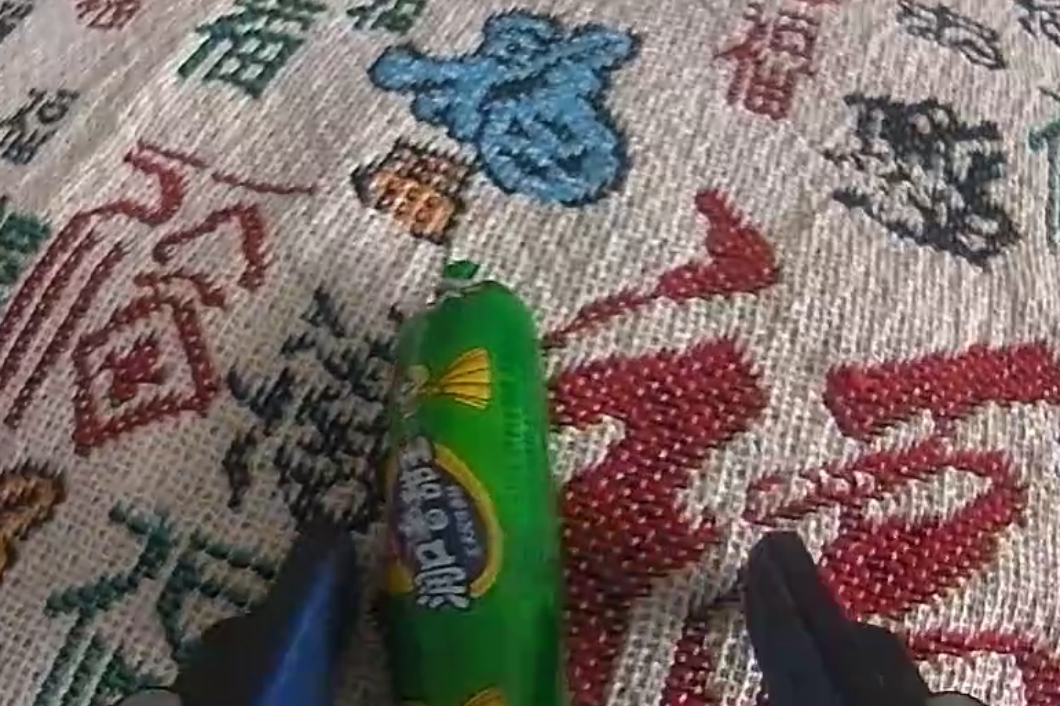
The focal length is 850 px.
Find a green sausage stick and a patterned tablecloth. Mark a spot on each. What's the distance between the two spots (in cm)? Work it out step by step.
Green sausage stick: at (479, 602), depth ≈ 10.0 cm
Patterned tablecloth: at (968, 106), depth ≈ 18.0 cm
Offset in the image plane ≈ 14.0 cm
Depth offset = 18.0 - 10.0 = 8.0 cm
Straight-line distance = √(offset in the image plane² + depth offset²) = √(14.0² + 8.0²) = 16.1 cm
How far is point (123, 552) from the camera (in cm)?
11.8
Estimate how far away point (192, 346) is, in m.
0.14
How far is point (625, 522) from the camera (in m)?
0.13
